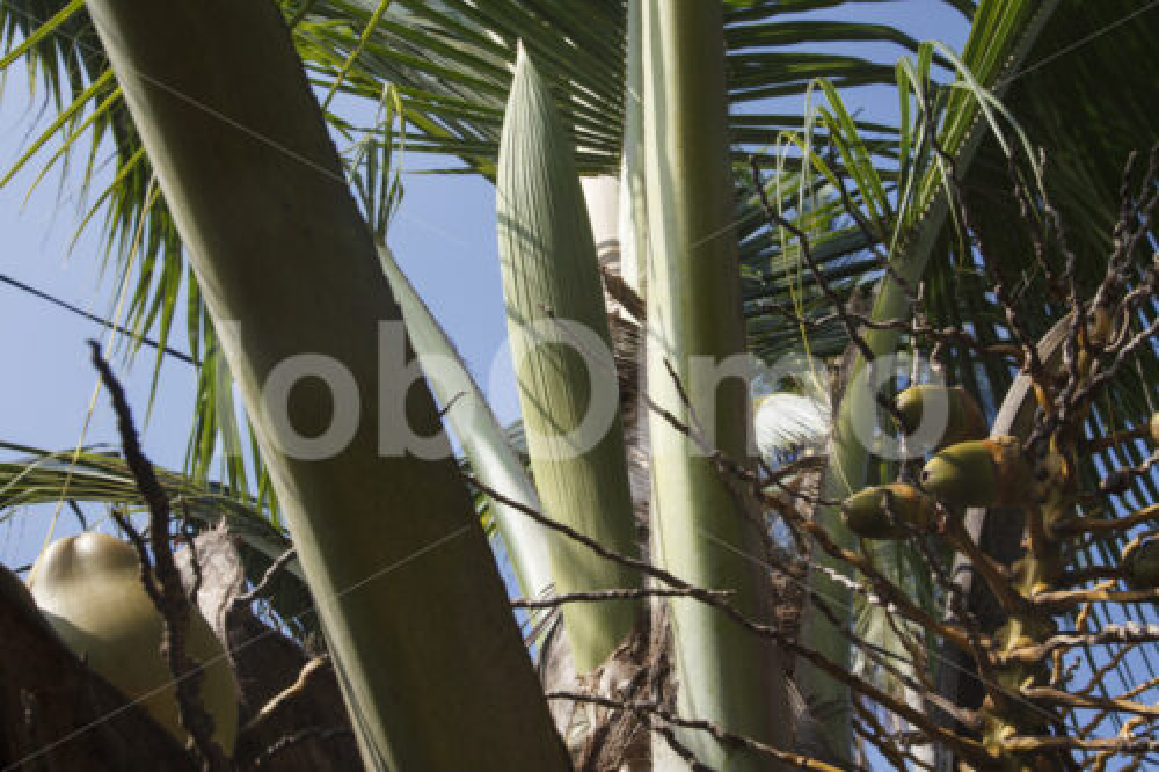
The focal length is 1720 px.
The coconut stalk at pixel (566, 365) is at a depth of 2.14 meters.
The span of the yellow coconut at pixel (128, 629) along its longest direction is 0.22 meters.
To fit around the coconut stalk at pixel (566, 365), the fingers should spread 0.12 meters.
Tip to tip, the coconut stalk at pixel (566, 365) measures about 0.76 meters.
